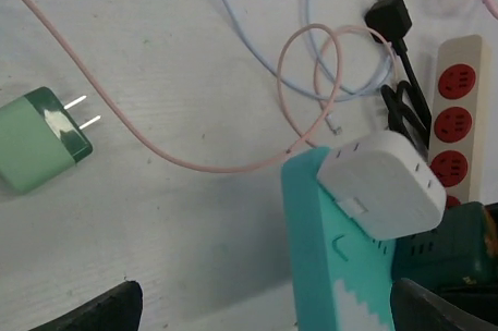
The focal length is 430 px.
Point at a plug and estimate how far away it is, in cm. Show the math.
Location: (29, 138)
Edge pixels: (16, 101), (60, 172)
Apparent size = √((60 − 16)² + (172 − 101)²) = 84 px
Real size ≈ 4.0 cm
Distance from the camera = focal length × real size ÷ apparent size = 430 × 4.0 ÷ 84 = 20.5 cm
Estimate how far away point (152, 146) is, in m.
0.265
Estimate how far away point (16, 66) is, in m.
0.229
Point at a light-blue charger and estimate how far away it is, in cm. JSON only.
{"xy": [342, 267], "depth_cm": 24.0}
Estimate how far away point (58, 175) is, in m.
0.243
